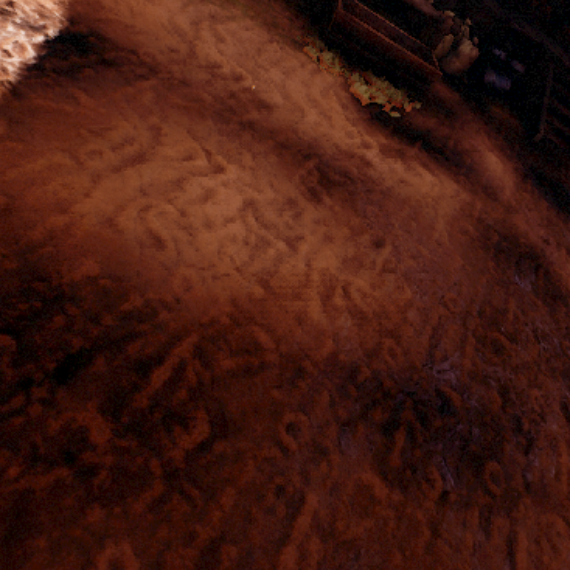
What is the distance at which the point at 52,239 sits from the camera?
262cm

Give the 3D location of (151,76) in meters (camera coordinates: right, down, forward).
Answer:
(-1.00, -1.60, 3.84)

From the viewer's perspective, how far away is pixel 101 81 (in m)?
3.53

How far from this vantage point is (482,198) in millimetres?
5508

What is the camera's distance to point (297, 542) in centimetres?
227

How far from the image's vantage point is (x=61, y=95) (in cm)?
326

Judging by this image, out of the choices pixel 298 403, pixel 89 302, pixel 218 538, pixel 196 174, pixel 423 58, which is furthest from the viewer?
pixel 423 58

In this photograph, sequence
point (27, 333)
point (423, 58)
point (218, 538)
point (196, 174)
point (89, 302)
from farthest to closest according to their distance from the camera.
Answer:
point (423, 58), point (196, 174), point (89, 302), point (27, 333), point (218, 538)

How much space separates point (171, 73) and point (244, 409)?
2793mm

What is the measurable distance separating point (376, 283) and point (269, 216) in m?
0.92

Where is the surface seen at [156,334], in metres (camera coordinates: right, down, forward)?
(-0.63, 0.24, 2.56)

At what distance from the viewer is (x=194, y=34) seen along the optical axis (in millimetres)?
4539

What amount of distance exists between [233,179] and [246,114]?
906mm

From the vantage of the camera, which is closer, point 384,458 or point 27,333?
point 27,333

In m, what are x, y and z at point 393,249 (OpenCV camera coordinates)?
(0.90, -0.30, 4.00)

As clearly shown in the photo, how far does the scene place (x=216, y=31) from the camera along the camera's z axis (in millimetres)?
4796

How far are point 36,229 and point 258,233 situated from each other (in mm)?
1288

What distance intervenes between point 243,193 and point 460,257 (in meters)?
2.18

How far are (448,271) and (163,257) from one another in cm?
248

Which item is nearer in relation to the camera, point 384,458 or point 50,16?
point 384,458

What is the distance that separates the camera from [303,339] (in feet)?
9.81

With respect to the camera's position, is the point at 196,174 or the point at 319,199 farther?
the point at 319,199

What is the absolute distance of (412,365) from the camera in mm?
3293
